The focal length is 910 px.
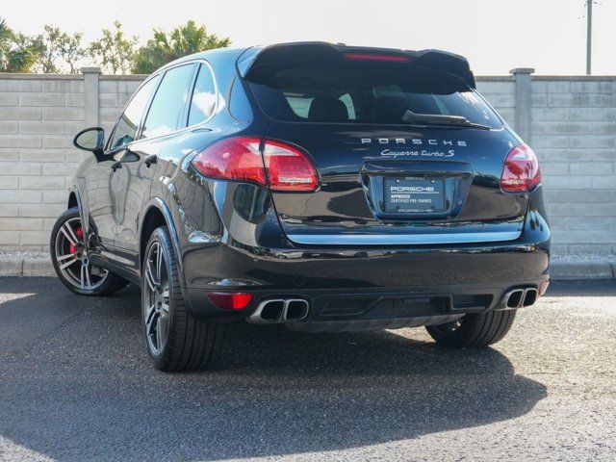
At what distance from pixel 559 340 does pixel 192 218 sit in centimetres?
270

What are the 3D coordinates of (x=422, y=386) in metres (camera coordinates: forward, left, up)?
(4.55, -0.57, -0.77)

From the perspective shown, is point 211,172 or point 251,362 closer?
point 211,172

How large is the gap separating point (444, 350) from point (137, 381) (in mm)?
1868

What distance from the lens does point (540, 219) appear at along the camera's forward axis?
182 inches

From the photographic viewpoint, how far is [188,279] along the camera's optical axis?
14.3 feet

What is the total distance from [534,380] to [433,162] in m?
1.30

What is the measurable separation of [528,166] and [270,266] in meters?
1.46

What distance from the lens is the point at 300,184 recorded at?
409 cm

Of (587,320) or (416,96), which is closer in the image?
(416,96)

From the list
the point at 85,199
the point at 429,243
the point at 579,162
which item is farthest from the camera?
the point at 579,162

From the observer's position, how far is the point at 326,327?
14.2 ft

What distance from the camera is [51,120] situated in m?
11.4

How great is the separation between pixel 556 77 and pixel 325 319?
27.2ft

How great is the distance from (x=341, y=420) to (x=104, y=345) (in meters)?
2.24

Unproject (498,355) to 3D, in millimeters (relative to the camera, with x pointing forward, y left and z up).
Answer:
(5312, -1105, -724)

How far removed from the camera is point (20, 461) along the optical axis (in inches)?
134

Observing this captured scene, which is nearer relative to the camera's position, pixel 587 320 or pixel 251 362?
pixel 251 362

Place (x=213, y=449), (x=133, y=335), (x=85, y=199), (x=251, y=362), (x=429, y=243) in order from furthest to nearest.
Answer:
(x=85, y=199) → (x=133, y=335) → (x=251, y=362) → (x=429, y=243) → (x=213, y=449)

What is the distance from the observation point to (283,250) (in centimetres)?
406

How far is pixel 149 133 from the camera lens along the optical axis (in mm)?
5660

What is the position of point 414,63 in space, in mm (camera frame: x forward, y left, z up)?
(4660, -542, 856)

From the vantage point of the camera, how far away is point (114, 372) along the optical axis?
4.89 meters
